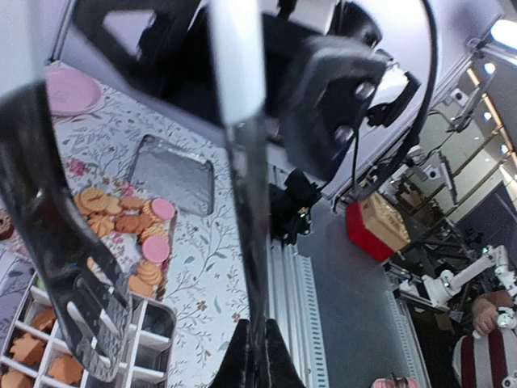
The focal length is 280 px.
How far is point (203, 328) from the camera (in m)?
0.37
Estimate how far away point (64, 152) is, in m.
0.42
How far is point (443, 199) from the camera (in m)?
4.63
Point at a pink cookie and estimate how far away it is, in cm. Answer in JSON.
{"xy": [155, 246], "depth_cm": 40.0}
